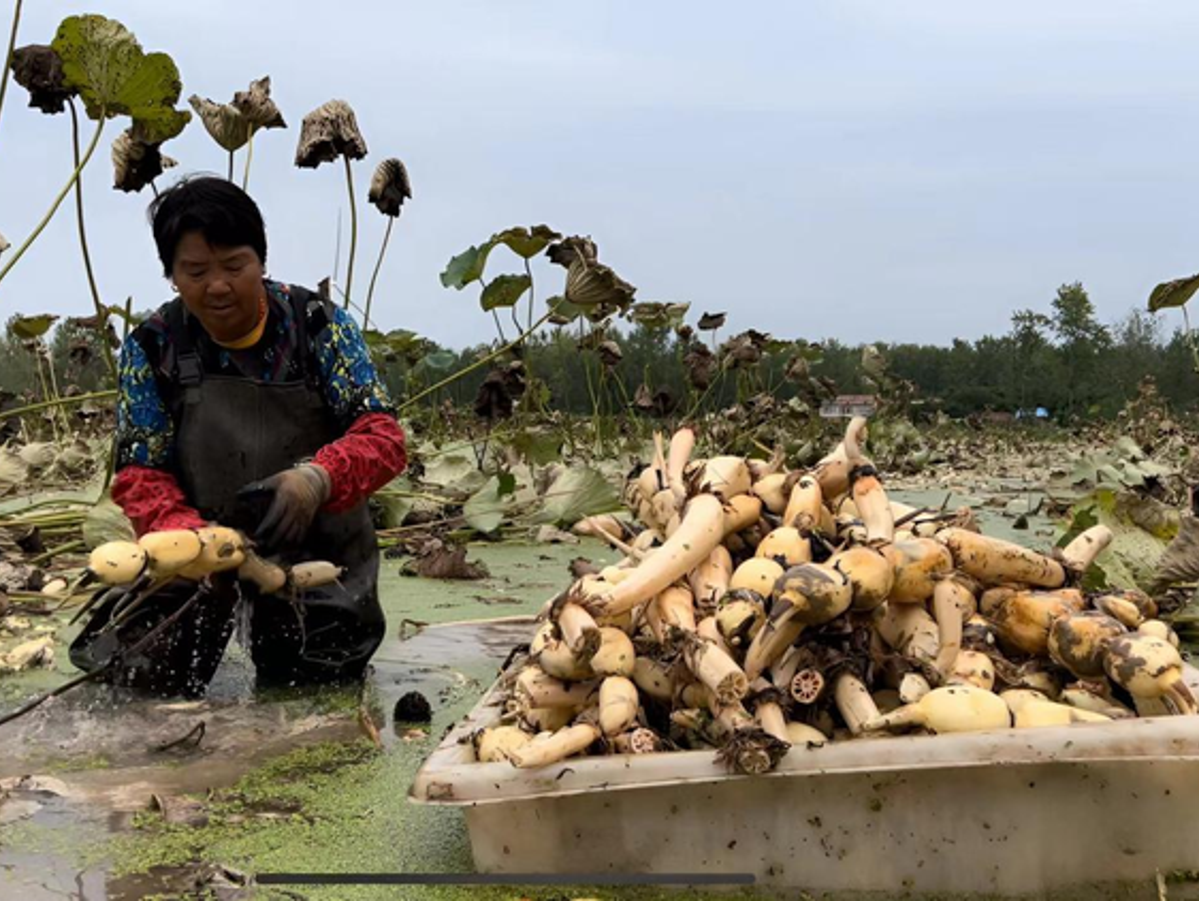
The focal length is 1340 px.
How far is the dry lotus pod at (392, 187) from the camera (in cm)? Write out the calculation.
Edges: (389, 157), (389, 217)
Real span: about 22.0 cm
Apparent span = 217 - 157 = 60 px
Depth = focal length * real span / apparent span = 1340 * 22.0 / 60 = 491.3 cm
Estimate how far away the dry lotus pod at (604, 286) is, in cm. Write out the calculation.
Edges: (564, 290), (635, 290)
Real span: about 28.3 cm
Apparent span = 635 - 564 = 71 px
Depth = focal length * real span / apparent span = 1340 * 28.3 / 71 = 534.1 cm
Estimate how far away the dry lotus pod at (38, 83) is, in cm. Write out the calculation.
Edges: (26, 45), (57, 114)
Real span: about 21.5 cm
Apparent span = sqrt((57 - 26)^2 + (114 - 45)^2) = 76 px
Depth = focal length * real span / apparent span = 1340 * 21.5 / 76 = 379.1 cm
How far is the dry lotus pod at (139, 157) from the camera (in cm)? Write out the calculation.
Edges: (111, 162), (176, 162)
Real span: about 18.3 cm
Apparent span = 176 - 111 = 65 px
Depth = focal length * real span / apparent span = 1340 * 18.3 / 65 = 377.3 cm
